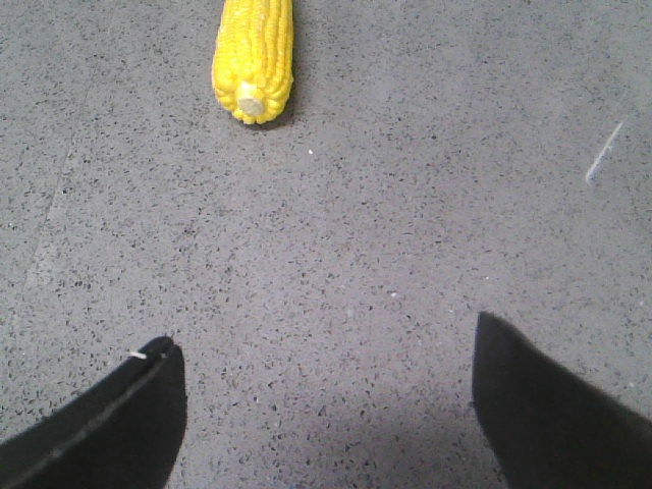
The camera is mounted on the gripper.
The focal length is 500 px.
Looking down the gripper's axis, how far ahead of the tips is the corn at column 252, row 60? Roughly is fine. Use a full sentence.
The along-axis distance from the fingertips to the corn at column 252, row 60 works out to 22 cm.
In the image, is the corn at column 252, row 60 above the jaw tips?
Yes.
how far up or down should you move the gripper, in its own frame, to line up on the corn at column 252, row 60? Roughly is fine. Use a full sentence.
In the gripper frame, the corn at column 252, row 60's up/down displacement from the approach line is 6 cm up.
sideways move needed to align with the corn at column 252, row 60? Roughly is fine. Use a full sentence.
Measured left/right from the fingertips, the corn at column 252, row 60 sits 5 cm to the left.
